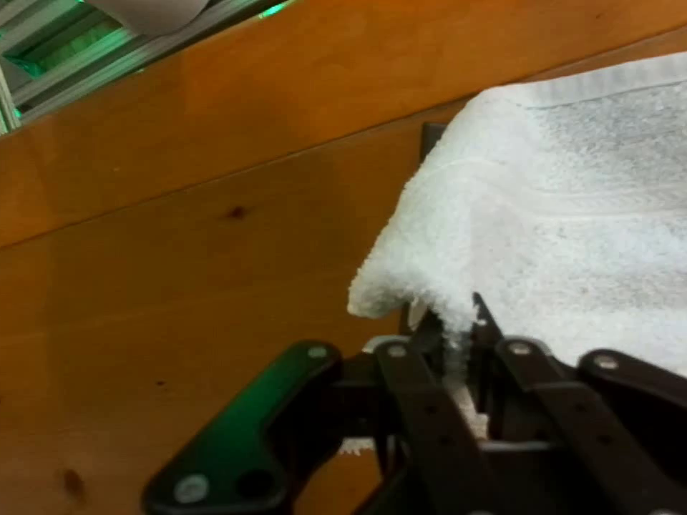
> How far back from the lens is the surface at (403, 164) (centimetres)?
About 29.4 centimetres
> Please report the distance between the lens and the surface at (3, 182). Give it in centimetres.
About 43.3 centimetres
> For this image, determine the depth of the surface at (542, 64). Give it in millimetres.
About 255 millimetres
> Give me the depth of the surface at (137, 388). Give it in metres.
About 0.417 metres
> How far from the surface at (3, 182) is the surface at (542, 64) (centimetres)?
About 41.4 centimetres
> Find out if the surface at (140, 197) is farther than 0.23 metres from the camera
Yes
